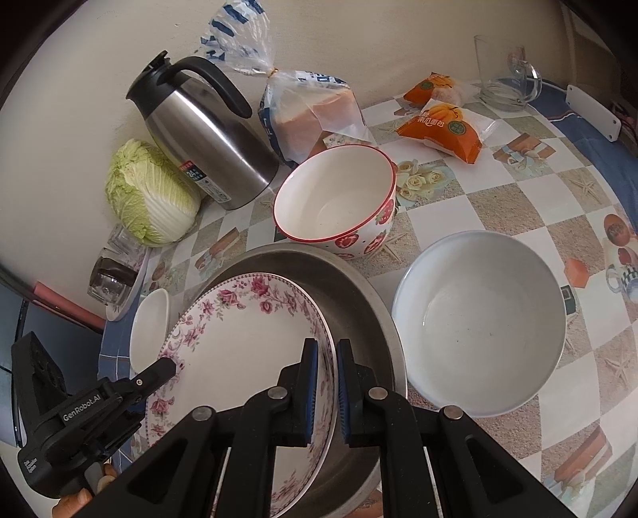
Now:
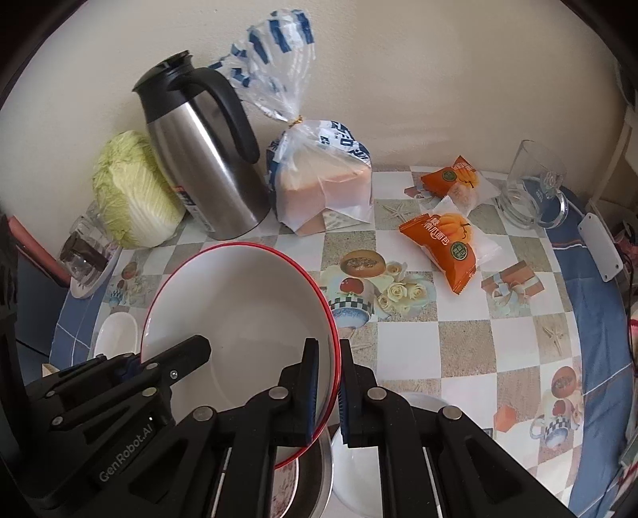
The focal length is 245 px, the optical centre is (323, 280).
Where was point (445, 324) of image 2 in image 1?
[474, 195]
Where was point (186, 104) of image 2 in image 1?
[176, 92]
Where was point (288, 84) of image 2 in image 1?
[256, 45]
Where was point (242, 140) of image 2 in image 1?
[232, 99]
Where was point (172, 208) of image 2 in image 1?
[187, 197]
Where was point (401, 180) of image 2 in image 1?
[388, 107]
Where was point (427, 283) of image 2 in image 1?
[441, 167]
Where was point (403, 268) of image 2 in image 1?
[414, 163]
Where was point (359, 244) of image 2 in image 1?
hidden
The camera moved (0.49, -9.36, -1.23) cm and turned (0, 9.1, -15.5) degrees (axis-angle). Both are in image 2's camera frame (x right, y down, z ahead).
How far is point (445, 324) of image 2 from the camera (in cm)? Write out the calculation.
Same point in image 1: (474, 195)
Lens distortion: too large to triangulate
Depth ~ 23.5 cm
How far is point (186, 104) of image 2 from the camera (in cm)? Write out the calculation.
Same point in image 1: (176, 92)
Lens distortion: too large to triangulate
Depth ~ 18.5 cm
